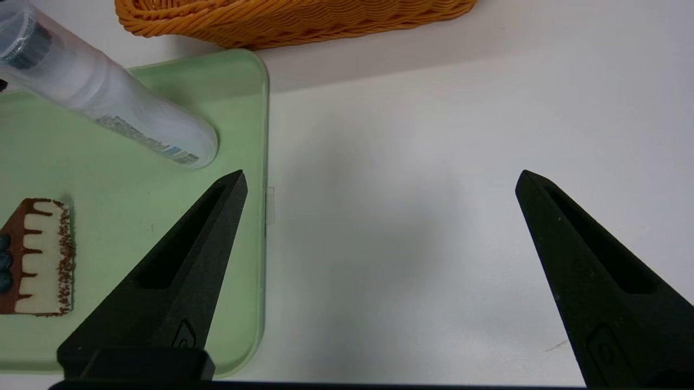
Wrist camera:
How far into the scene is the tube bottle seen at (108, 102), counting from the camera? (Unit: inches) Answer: 8.0 in
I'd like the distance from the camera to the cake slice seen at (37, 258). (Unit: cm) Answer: 28.0 cm
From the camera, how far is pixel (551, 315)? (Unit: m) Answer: 0.220 m
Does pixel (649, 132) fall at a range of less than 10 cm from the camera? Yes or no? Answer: No
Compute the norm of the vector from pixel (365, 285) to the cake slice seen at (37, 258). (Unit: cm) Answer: 26.4 cm
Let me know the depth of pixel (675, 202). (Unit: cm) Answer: 22.0 cm
